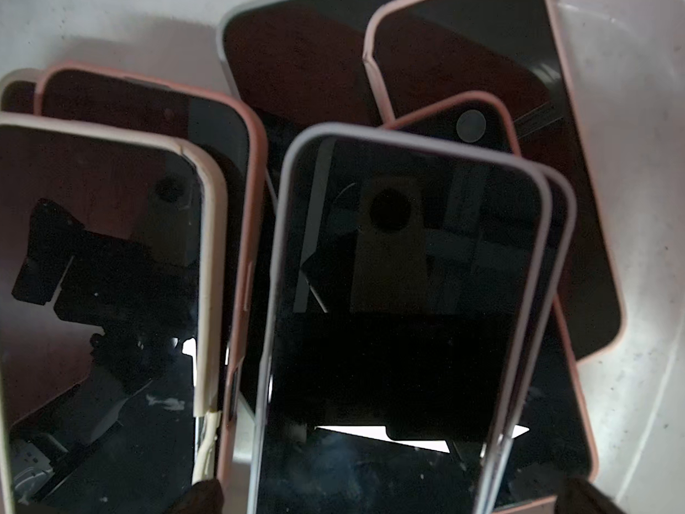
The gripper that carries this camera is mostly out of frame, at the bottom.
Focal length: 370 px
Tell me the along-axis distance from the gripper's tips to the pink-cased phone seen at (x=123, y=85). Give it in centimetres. ~6.9 centimetres.
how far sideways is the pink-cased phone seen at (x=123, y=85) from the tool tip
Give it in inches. 3.3 inches to the left.
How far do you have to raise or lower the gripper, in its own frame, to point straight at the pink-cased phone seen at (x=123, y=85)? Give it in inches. 3.6 inches up.
